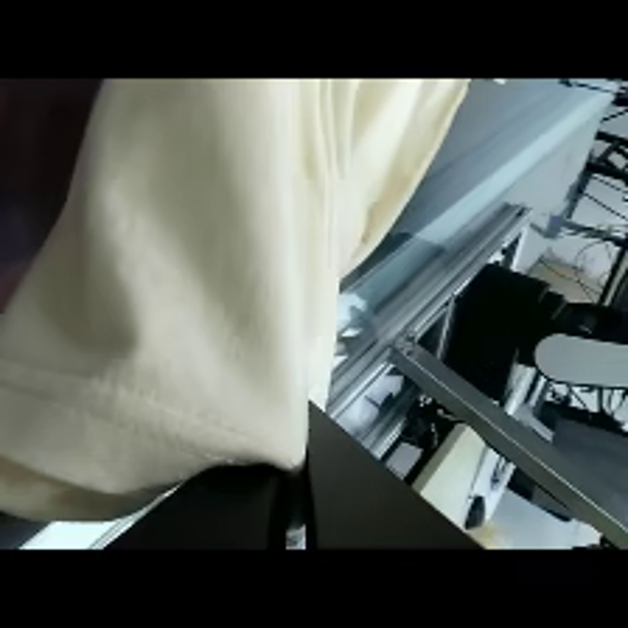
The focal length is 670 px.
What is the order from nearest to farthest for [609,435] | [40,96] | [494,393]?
[40,96] < [494,393] < [609,435]

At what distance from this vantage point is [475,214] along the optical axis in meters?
0.69

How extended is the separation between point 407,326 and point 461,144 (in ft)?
0.57

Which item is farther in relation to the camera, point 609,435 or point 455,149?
point 609,435

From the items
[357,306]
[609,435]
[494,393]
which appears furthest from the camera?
[609,435]

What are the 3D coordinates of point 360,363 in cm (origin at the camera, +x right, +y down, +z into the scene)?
(5.7, 3.2, 56.5)

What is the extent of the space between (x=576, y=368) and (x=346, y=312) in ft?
0.91

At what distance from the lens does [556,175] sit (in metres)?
0.96

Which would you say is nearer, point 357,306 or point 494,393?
point 357,306

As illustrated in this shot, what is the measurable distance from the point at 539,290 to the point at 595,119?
1.550 ft

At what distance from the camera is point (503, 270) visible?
730 millimetres

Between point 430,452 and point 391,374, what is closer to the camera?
point 391,374

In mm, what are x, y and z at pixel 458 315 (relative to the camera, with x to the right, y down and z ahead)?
(176, -10, 714)

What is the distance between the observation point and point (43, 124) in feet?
0.71

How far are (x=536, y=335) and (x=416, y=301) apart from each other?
13.6cm

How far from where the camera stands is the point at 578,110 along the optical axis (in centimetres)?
89.0

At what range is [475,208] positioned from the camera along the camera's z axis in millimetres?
678

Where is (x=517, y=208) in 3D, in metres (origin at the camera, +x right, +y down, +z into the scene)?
(0.279, -0.145, 0.838)

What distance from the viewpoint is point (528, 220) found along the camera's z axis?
849 millimetres

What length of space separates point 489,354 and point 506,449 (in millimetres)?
228

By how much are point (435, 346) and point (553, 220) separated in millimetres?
500

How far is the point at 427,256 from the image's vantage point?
62.2 cm

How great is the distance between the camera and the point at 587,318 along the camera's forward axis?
671mm
